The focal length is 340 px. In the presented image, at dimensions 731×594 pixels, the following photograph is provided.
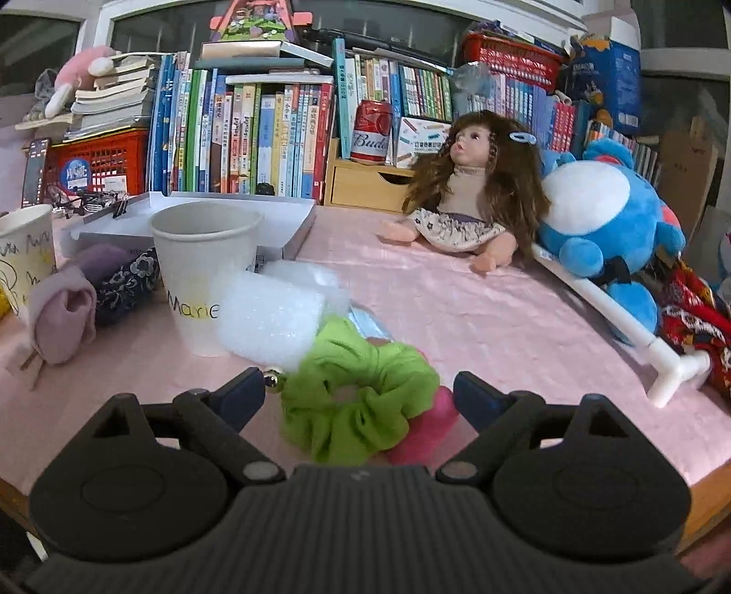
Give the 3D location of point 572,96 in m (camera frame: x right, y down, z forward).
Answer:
(0.491, -0.457, 0.586)

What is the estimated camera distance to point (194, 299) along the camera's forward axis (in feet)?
0.607

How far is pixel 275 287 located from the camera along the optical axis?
0.174 m

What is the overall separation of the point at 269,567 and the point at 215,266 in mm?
169

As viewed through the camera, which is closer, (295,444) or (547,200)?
(295,444)

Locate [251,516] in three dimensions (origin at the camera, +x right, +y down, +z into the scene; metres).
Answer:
(-0.017, 0.035, 0.043)

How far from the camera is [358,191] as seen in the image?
59.4cm

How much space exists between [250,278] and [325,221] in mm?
340

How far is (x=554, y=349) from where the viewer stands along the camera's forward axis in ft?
0.891

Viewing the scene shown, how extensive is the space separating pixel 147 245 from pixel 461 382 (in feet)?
1.016

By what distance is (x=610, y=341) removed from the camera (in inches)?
11.51

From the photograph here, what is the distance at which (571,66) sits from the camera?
54.8cm

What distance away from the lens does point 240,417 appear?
10.6 cm

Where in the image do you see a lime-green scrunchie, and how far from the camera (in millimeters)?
(361, 398), 160 millimeters

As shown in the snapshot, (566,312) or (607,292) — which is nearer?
(607,292)

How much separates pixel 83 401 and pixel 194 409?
5.92 inches

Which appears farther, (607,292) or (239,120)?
(239,120)

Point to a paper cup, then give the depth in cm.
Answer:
(203, 274), 17.8 cm

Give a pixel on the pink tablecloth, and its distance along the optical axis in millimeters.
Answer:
[480,320], 304 millimeters

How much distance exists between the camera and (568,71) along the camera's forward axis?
22.37 inches
